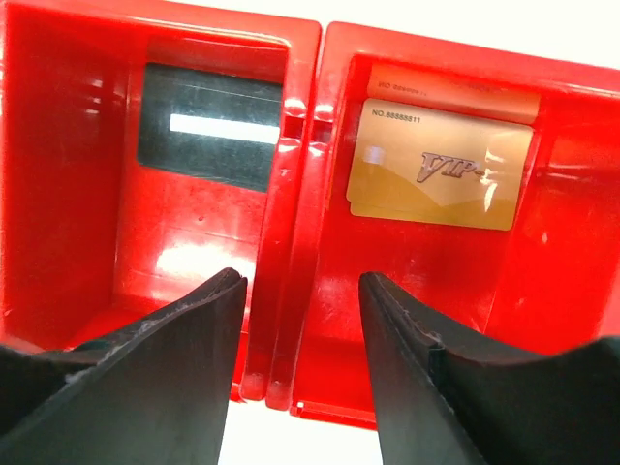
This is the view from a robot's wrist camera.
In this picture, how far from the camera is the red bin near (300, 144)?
Approx. 128 mm.
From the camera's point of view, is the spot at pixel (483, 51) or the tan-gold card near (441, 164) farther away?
The tan-gold card near (441, 164).
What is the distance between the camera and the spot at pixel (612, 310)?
Approx. 138 mm.
